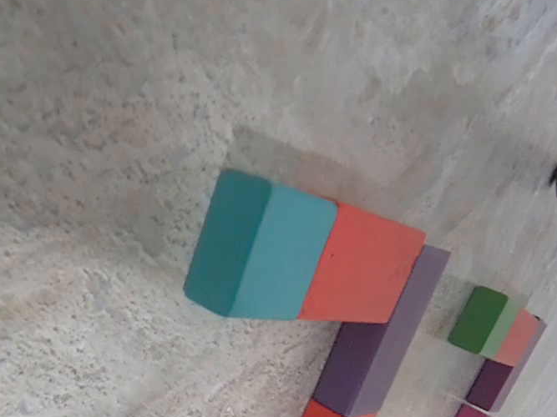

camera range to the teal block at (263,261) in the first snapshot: 0.132m
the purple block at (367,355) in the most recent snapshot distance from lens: 0.201m
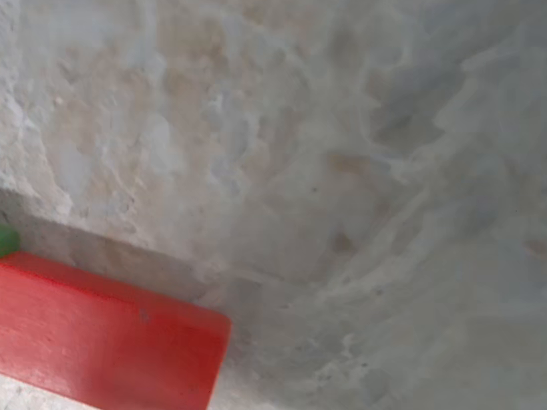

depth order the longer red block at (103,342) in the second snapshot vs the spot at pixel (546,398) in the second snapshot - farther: The spot at pixel (546,398) in the second snapshot
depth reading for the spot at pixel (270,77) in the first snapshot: 0.138m
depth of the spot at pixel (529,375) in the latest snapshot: 0.131m
